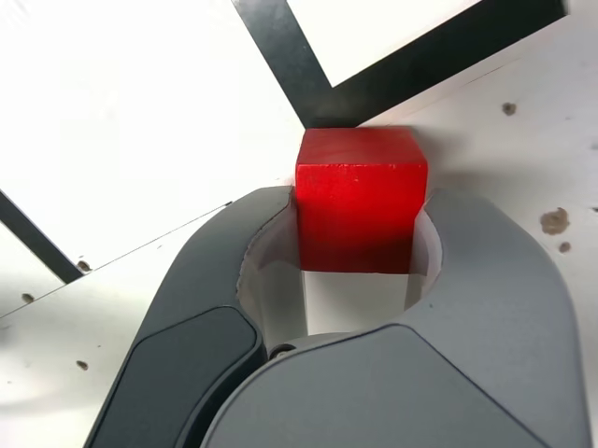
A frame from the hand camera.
| the red cube at column 360, row 196 depth | 4in |
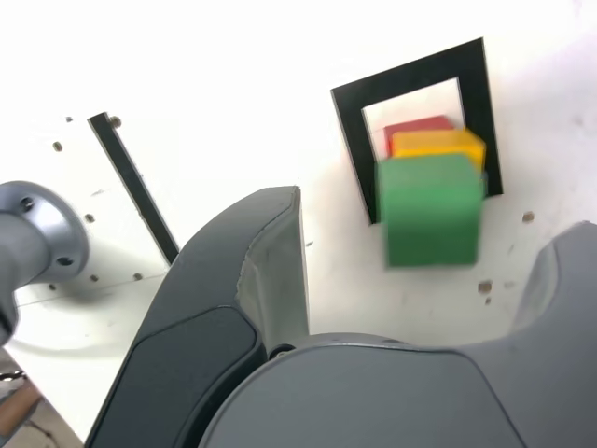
| the spot at column 111, row 376 depth | 17in |
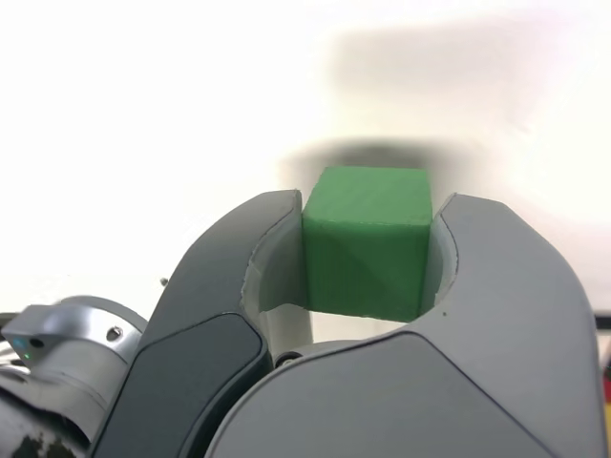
| the green cube at column 368, row 244 depth | 4in |
